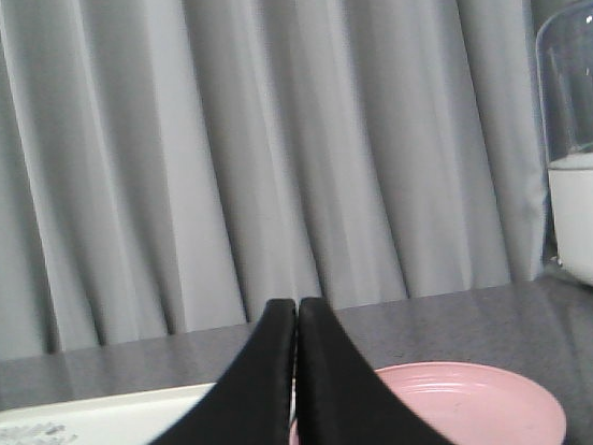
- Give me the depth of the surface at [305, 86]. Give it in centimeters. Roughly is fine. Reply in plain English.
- The depth of the surface at [305, 86] is 81 cm.
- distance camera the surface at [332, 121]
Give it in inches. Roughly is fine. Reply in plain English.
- From the lens, the surface at [332, 121] is about 32 in away.
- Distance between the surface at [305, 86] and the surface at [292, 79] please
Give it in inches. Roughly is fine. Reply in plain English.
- Measured point to point, the surface at [305, 86] and the surface at [292, 79] are 1 in apart.
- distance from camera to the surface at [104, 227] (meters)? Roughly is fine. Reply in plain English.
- The surface at [104, 227] lies at roughly 0.87 m from the camera.
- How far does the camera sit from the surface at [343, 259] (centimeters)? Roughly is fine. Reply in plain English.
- The range from the camera to the surface at [343, 259] is 84 cm.
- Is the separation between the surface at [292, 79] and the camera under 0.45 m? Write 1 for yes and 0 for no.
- 0
